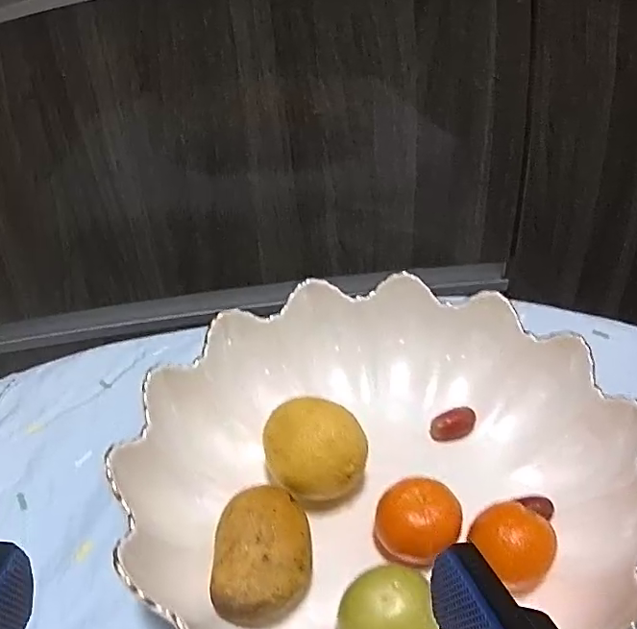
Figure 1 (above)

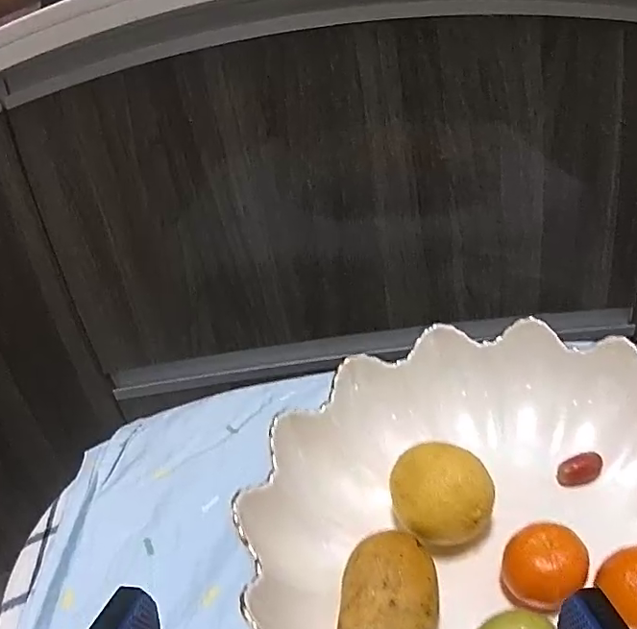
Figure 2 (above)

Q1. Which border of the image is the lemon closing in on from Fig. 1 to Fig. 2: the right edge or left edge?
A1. right edge

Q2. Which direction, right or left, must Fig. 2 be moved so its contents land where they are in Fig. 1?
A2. left

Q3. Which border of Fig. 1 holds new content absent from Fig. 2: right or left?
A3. right

